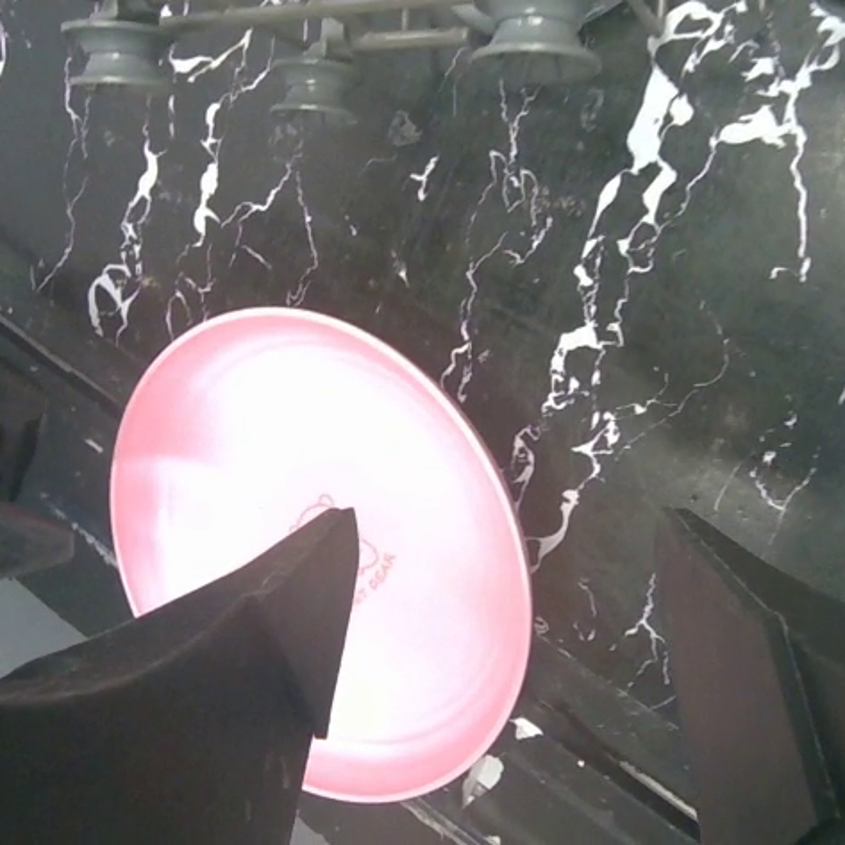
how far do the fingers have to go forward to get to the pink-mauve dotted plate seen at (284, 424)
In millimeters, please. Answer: roughly 121mm
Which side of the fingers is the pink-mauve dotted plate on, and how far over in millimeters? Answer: left 85mm
